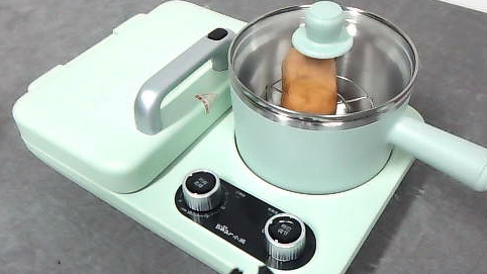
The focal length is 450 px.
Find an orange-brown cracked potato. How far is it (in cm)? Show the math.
Pixel: (308, 78)
Opposite edges: (281, 80), (335, 82)
Span in pixels = √((335 - 281)² + (82 - 80)²) = 54 px
Actual span ≈ 4.6 cm
Distance = focal length · actual span / span in pixels = 450 · 4.6 / 54 = 38.3 cm
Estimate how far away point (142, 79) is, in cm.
46.1
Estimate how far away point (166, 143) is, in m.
0.412
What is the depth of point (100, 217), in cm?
46.3
